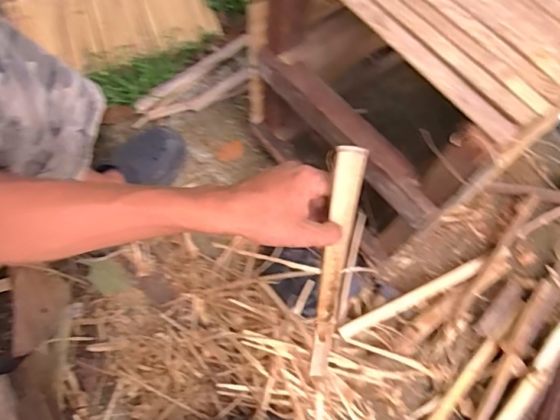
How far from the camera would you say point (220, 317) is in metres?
0.76

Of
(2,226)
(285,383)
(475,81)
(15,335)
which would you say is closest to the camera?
(2,226)

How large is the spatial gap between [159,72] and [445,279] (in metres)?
0.73

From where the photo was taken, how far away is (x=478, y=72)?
0.44 meters

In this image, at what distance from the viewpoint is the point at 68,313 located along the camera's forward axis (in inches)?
31.00

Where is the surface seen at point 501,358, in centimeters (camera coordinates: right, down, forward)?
(38.4, 25.8, 75.2)

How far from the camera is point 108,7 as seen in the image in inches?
41.70

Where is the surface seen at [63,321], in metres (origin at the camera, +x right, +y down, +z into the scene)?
(-0.390, 0.201, 0.781)

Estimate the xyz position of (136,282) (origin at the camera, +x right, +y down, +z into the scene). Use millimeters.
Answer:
(-273, 138, 822)

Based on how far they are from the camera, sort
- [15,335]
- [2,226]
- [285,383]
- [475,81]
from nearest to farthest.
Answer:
1. [2,226]
2. [475,81]
3. [285,383]
4. [15,335]

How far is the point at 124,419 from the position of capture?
737 millimetres

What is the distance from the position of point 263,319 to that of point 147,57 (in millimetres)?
650

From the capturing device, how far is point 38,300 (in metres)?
0.81

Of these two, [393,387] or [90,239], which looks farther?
[393,387]

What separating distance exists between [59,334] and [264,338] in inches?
14.69

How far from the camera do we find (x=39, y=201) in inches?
13.69

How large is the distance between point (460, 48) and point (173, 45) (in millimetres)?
715

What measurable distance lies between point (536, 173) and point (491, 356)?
43.3 cm

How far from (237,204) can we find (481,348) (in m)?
0.61

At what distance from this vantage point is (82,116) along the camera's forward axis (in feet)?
2.03

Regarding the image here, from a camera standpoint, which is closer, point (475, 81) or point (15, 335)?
point (475, 81)

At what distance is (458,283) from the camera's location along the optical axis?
31.96 inches

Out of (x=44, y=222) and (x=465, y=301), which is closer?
(x=44, y=222)
